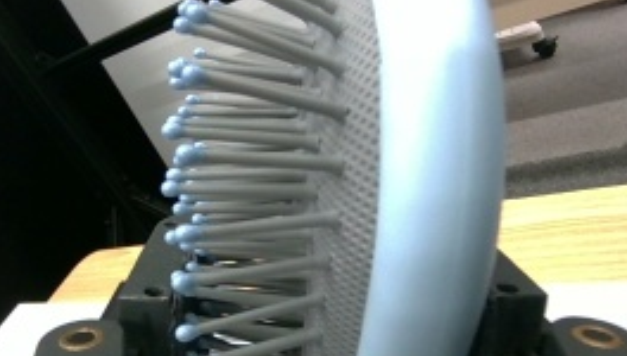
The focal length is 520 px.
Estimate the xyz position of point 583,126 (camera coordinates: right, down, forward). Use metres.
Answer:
(0.673, -0.125, 1.375)

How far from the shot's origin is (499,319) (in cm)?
7.7

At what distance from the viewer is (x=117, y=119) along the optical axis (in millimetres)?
1427

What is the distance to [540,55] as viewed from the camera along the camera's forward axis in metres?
1.725

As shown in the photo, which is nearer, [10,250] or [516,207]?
[516,207]

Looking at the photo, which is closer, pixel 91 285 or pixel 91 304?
pixel 91 304

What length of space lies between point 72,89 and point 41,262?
48.1 centimetres

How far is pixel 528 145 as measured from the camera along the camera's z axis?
140.1 cm

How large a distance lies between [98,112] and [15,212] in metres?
0.349

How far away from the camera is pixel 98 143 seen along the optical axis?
140.3 centimetres

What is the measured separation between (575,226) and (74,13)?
4.954 ft

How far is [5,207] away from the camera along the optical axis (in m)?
1.281

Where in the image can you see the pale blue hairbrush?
[381,207]

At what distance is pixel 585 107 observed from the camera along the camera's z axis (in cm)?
143.4

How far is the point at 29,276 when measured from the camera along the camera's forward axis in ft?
4.307

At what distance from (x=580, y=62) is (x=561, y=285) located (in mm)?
1539

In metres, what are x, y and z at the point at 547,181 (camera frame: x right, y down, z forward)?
(0.548, 0.012, 1.274)

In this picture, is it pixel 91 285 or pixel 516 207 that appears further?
pixel 91 285
